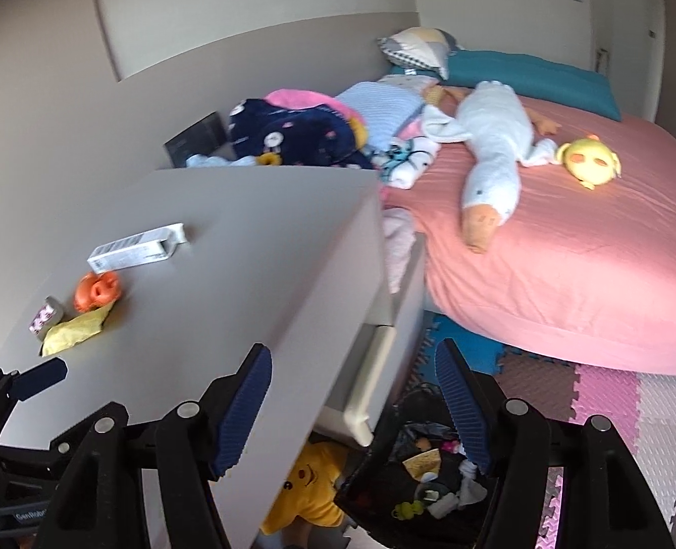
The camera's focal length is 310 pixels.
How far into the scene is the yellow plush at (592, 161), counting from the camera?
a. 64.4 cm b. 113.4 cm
a

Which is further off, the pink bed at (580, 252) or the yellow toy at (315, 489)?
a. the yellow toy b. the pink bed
a

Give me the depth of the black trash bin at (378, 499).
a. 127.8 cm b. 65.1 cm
b

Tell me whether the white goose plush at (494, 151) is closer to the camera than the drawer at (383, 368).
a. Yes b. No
b

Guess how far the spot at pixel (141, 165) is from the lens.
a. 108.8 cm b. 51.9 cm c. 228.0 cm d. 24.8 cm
b

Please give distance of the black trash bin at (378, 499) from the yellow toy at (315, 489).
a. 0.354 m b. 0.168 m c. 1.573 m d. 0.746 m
b

